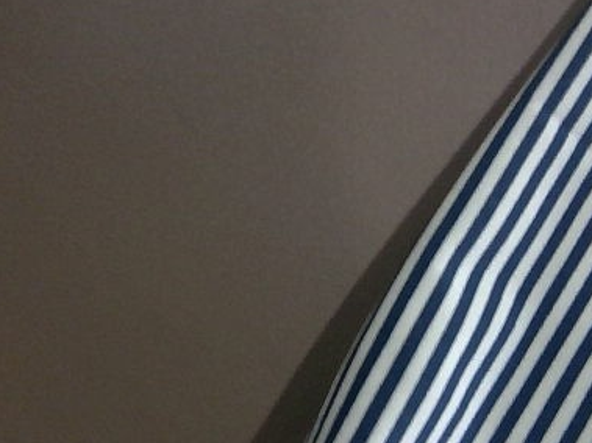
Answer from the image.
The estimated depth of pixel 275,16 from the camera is 18 centimeters.
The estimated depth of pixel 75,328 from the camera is 17 centimeters.
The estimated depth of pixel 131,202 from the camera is 18 centimeters.
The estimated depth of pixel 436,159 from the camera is 18 centimeters.
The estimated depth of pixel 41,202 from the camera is 18 centimeters.
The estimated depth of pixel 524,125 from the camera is 18 centimeters.
